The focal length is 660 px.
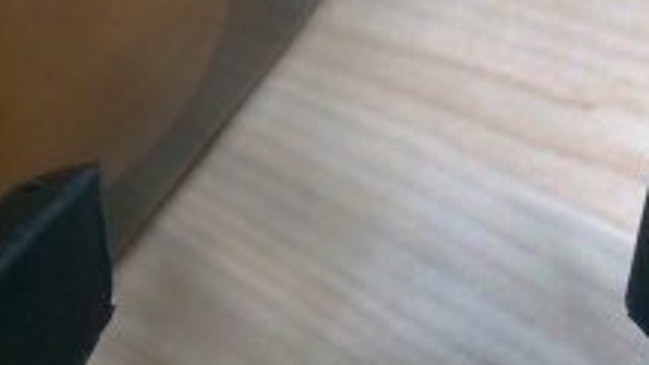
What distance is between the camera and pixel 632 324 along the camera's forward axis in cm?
12.6

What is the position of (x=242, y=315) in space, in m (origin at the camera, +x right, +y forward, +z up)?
(-0.017, 0.133, -0.027)

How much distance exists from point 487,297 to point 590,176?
3.8cm

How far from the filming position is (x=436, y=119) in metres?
0.16

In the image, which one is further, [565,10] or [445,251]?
[565,10]

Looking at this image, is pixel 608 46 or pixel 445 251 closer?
pixel 445 251

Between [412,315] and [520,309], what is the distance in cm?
2.1

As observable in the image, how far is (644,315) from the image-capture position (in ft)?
0.31

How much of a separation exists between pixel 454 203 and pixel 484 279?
19mm

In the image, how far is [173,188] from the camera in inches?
5.99

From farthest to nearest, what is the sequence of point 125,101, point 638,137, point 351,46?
point 351,46 → point 638,137 → point 125,101

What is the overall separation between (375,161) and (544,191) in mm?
38

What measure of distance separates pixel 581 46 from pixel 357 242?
3.15 inches

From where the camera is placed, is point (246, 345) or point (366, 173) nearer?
point (246, 345)

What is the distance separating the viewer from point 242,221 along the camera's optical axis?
0.15m

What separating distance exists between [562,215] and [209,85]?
0.270ft

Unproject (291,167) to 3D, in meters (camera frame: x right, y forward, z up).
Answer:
(-0.008, 0.153, 0.004)

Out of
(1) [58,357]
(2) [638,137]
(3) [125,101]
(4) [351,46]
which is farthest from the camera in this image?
(4) [351,46]

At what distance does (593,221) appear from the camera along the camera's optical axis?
139mm

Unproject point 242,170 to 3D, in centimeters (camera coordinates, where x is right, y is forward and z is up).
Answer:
(-1.9, 15.4, 0.3)

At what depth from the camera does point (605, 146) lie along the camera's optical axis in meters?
0.15

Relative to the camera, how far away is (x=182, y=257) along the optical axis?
14.1 cm

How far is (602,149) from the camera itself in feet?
0.49
